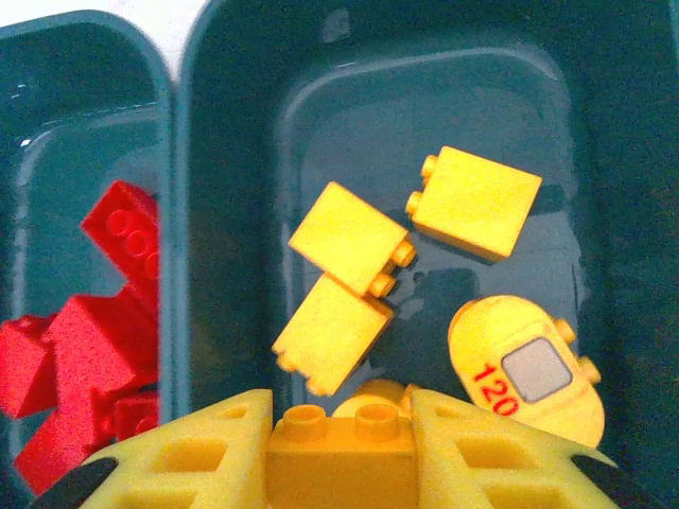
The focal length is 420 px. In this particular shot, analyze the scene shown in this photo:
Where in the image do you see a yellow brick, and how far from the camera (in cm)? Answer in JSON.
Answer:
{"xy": [340, 458], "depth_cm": 7.6}

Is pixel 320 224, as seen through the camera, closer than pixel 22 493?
Yes

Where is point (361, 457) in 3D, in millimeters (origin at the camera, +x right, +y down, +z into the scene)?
(5, 37, 75)

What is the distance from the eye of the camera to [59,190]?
0.246m

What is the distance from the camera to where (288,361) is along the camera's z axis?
0.558ft

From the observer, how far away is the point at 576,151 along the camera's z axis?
17.3cm

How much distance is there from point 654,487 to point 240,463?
0.483 ft

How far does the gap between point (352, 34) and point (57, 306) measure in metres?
0.220

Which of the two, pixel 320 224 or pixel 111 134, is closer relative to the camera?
pixel 320 224

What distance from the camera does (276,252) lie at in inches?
7.98

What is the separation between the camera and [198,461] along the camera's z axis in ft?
0.234

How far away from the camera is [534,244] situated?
0.179m

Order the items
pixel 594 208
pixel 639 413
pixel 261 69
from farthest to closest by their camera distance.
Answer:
pixel 261 69 > pixel 594 208 > pixel 639 413

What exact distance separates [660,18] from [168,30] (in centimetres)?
23.1

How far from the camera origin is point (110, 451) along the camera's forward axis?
65mm

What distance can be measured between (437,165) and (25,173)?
0.798 ft

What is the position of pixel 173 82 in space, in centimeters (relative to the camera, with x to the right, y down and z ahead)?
(-6.1, -6.6, 15.8)

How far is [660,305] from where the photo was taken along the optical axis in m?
0.130
